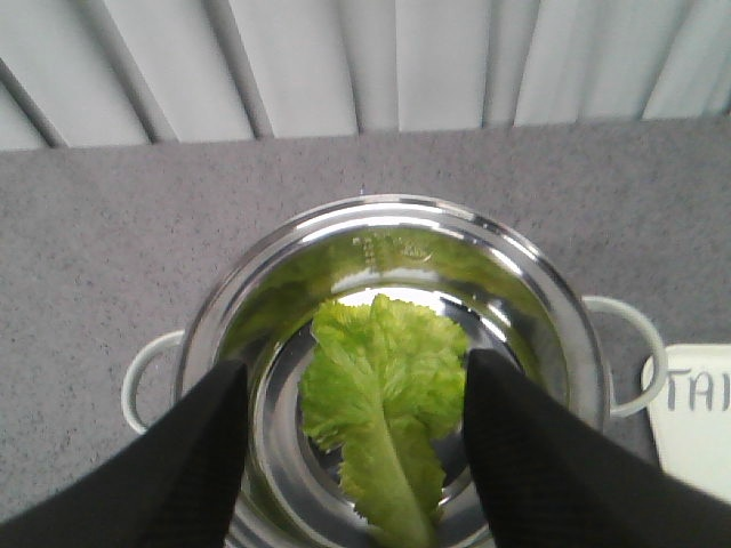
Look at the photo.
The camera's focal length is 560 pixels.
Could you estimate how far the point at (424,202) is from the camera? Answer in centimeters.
37.9

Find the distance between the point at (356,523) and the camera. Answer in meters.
0.346

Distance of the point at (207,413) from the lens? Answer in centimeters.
9.0

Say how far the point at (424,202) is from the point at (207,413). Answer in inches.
11.9

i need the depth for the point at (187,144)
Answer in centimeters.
65.1

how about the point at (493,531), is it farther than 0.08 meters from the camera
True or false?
true

